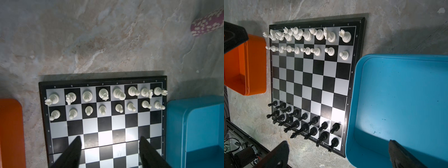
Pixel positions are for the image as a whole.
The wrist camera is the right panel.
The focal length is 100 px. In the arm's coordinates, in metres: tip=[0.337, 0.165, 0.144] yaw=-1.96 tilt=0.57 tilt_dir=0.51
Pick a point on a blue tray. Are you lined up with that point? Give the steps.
Blue tray: pixel (415, 101)
Spot straight below the gripper: (365, 106)
Offset right in the image ~ 0.085 m
Offset up in the image ~ 0.020 m
Image right, in the arm's axes = (cos(yaw), sin(yaw)) = (cos(-1.96), sin(-1.96)) = (-0.379, -0.925)
Image up, in the arm's axes = (-sin(yaw), cos(yaw)) = (0.925, -0.379)
Move = offset right * image right + offset up * image up = 0.085 * (-0.379, -0.925) + 0.020 * (0.925, -0.379) = (-0.014, -0.086) m
New position = tip + move = (0.337, 0.165) + (-0.014, -0.086) = (0.323, 0.079) m
Distance to move = sqrt((-0.014)**2 + (-0.086)**2) = 0.087 m
Lined up (within 0.02 m)? 0.087 >= 0.02, so no
